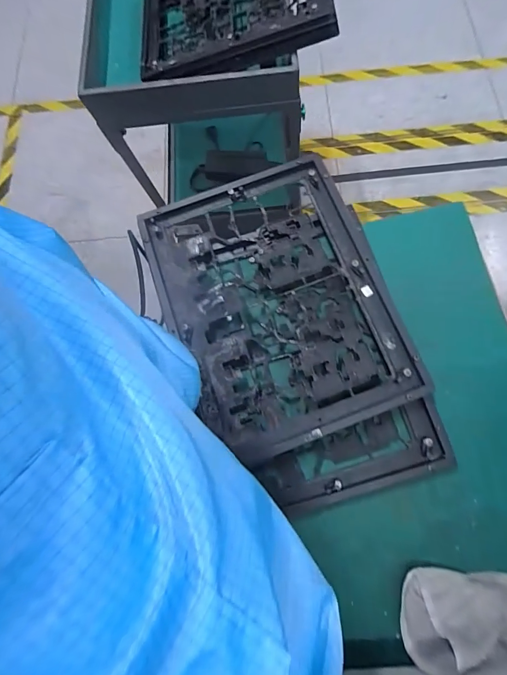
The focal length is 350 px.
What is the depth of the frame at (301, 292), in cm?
43.0
